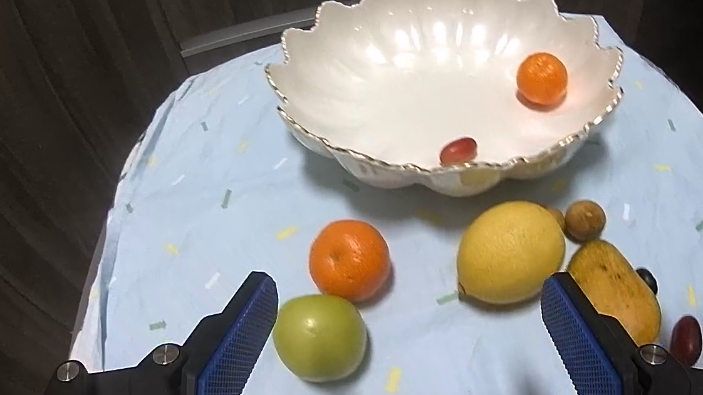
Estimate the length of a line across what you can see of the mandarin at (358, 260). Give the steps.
True size ≈ 4.5 cm
Endpoints: (311, 247), (389, 270)
Apparent size = √((389 − 311)² + (270 − 247)²) = 81 px
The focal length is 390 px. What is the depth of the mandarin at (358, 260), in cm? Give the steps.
Distance from the camera = focal length × true size ÷ apparent size = 390 × 4.5 ÷ 81 = 21.7 cm
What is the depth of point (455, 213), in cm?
25.2
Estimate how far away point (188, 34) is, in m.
0.620
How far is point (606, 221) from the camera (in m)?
0.221
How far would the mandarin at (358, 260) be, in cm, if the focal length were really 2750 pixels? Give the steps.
Distance from the camera = focal length × true size ÷ apparent size = 2750 × 4.5 ÷ 81 = 152.8 cm
